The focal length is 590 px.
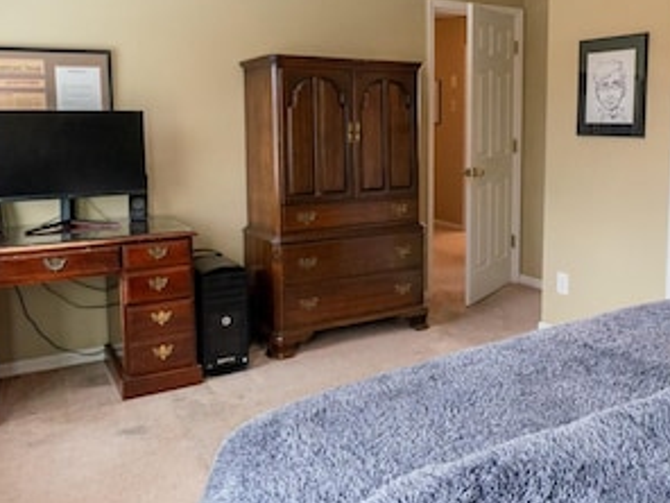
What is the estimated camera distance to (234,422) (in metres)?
2.70

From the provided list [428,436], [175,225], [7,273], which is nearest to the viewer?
[428,436]

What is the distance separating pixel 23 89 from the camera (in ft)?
9.66

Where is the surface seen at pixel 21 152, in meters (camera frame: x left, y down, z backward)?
(1.44, -0.48, -2.81)

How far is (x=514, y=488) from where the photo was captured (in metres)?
0.81

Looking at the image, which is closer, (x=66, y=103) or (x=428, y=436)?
(x=428, y=436)

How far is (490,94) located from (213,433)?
2851 mm

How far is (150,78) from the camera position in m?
3.19

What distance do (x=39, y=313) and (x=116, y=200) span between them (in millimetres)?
682

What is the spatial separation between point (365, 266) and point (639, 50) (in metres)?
1.88

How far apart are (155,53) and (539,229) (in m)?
3.02

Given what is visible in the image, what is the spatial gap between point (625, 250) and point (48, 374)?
3.03m

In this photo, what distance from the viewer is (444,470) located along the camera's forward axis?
33.0 inches

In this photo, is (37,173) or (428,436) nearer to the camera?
(428,436)

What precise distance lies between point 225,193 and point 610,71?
7.36 ft

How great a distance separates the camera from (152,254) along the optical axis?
2868 millimetres

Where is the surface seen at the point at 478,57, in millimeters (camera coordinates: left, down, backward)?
(-1011, -1368, -3929)

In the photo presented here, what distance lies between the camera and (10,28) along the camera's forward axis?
287 centimetres

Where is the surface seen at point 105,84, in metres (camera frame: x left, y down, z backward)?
(1.19, -0.89, -3.08)

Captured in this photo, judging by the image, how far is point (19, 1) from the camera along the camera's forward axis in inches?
113

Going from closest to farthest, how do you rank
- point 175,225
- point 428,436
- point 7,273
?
point 428,436
point 7,273
point 175,225

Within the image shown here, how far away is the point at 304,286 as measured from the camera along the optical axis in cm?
337
